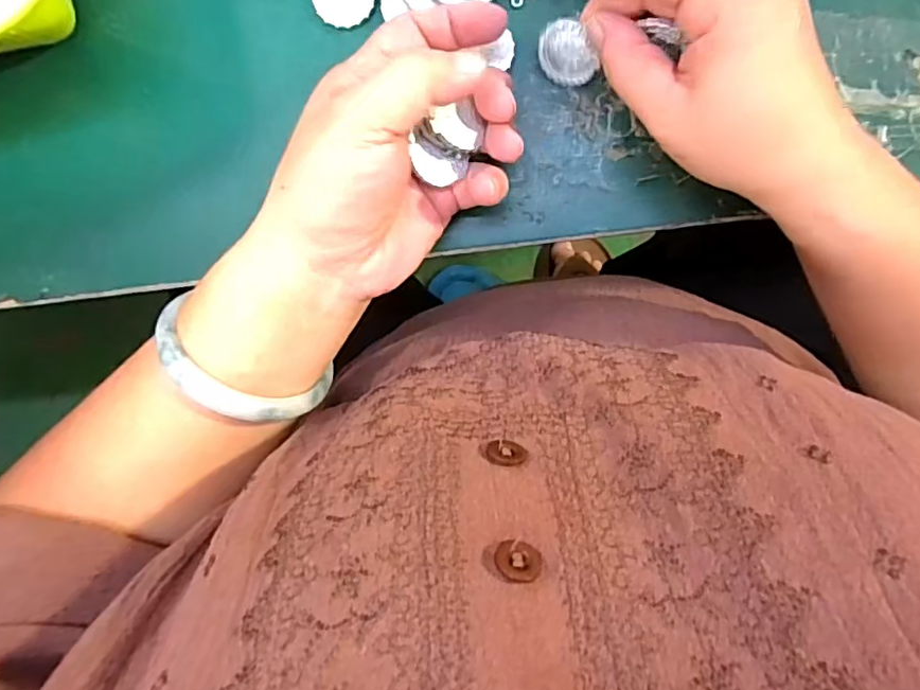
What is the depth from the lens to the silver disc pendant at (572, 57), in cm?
26.3
